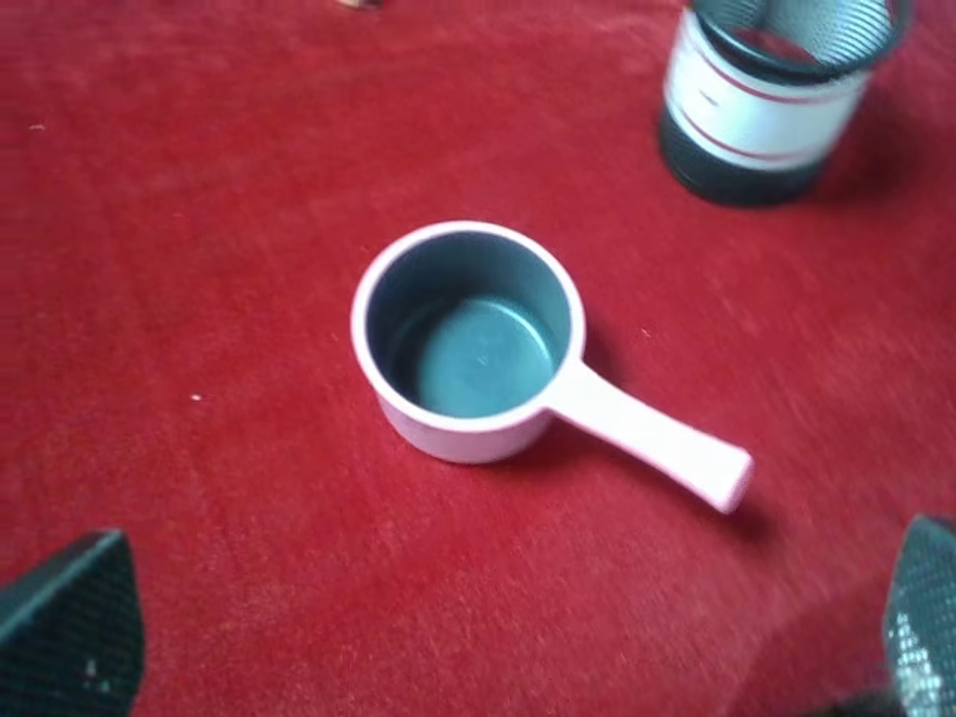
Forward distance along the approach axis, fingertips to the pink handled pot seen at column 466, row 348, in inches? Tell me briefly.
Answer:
About 10.3 inches along the axis.
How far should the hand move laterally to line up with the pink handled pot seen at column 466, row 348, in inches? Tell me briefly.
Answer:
My estimate is 0.4 inches to the left.
